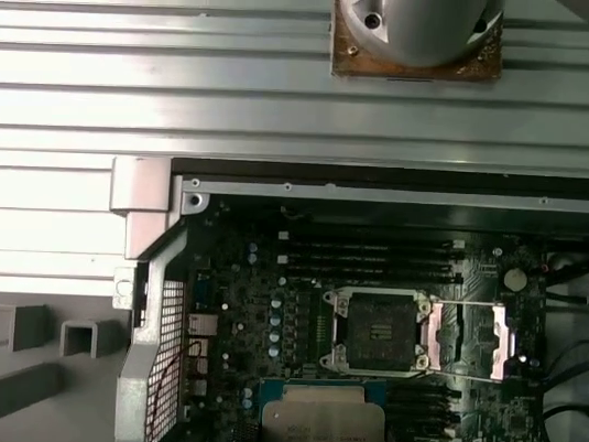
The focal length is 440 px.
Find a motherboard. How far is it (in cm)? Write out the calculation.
Position in the image: (432, 313)
Endpoints: (189, 335), (540, 366)
Apparent size = √((540 − 189)² + (366 − 335)²) = 352 px
True size ≈ 29.9 cm
Distance = focal length × true size ÷ apparent size = 440 × 29.9 ÷ 352 = 37.4 cm
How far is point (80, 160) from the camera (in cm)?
41.0
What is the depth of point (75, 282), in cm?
40.5
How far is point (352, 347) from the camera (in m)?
0.37
